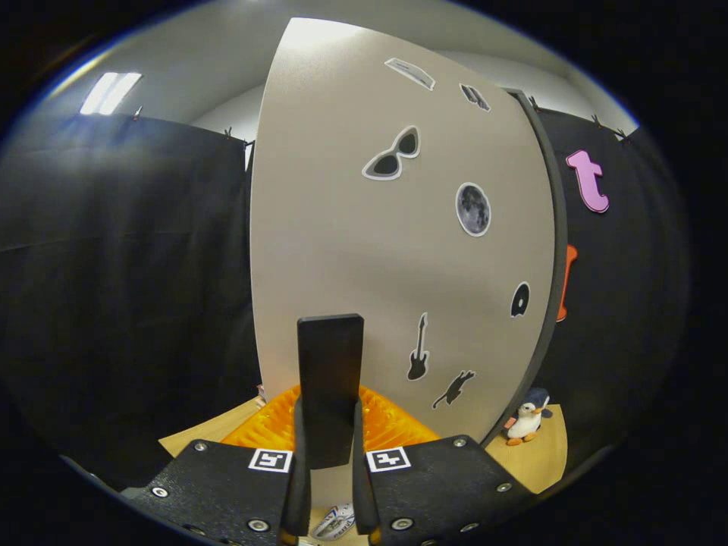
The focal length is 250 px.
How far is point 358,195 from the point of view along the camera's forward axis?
13.4cm

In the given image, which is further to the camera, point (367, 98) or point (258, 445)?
point (367, 98)

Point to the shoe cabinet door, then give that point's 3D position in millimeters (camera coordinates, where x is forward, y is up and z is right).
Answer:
[370,250], at (137, 14, 4)

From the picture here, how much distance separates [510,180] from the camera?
6.52 inches

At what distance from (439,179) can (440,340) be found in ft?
0.401

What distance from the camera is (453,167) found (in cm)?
15.0

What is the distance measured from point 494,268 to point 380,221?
9.6cm

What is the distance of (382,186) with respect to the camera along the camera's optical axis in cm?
13.8

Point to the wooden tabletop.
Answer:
(537,455)

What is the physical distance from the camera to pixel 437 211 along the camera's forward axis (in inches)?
5.81

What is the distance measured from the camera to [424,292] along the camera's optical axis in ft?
0.493

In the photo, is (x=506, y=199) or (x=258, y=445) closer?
(x=258, y=445)

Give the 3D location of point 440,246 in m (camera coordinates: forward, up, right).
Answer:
(0.150, 0.019, 0.048)

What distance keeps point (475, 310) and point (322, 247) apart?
4.65 inches

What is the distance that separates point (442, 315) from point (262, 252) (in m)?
0.119

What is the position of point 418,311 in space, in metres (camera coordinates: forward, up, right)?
(0.151, -0.027, 0.034)

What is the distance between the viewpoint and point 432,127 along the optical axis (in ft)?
0.471

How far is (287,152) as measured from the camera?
11.9 centimetres
